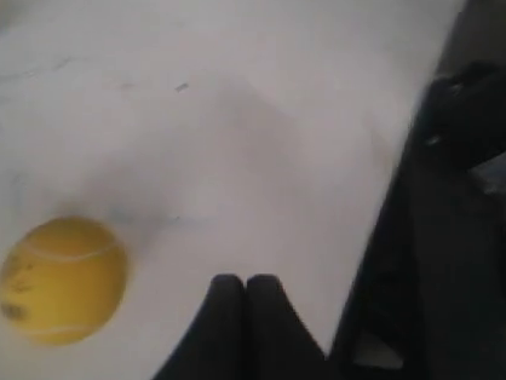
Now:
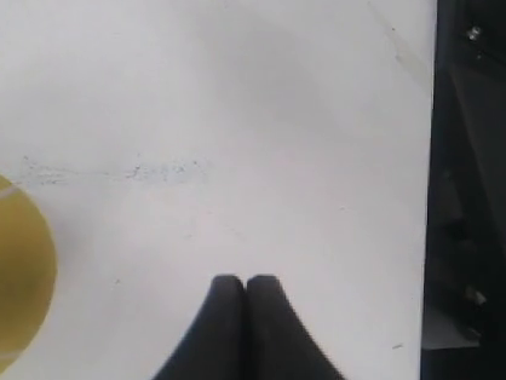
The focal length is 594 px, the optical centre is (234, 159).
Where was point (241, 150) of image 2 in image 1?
[244, 210]
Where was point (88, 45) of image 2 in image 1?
[161, 130]
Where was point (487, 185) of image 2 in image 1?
[419, 252]
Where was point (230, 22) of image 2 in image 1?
[255, 117]
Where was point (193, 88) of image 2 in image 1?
[221, 165]
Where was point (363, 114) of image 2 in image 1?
[334, 192]
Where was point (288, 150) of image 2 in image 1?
[275, 213]
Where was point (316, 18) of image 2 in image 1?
[317, 116]
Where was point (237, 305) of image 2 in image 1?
on the gripper
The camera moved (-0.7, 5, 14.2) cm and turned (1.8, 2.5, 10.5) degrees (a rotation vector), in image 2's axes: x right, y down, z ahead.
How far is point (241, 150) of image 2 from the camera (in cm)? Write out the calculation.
In image 1: (244, 210)
Lens distortion: small
Corrected for the turn = (244, 210) rotated by (-1.8, -2.5, -10.5) degrees = (229, 228)
Parallax in y = 228 - 150 = 78 px
Pixels from centre = 228 - 159 = 69 px
Depth = (focal length × move down - pixels from centre × move ahead) / parallax = (594 × 5 - 69 × 14.2) / 78 = (2970 - 979.8) / 78 = 1990.2 / 78 = 25.5 cm
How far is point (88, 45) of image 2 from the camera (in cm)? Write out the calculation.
In image 1: (161, 130)
Lens distortion: small
Corrected for the turn = (161, 130) rotated by (-1.8, -2.5, -10.5) degrees = (132, 165)
Parallax in y = 165 - 45 = 120 px
Pixels from centre = 165 - 159 = 6 px
Depth = (focal length × move down - pixels from centre × move ahead) / parallax = (594 × 5 - 6 × 14.2) / 120 = (2970 - 85.2) / 120 = 2884.8 / 120 = 24.0 cm
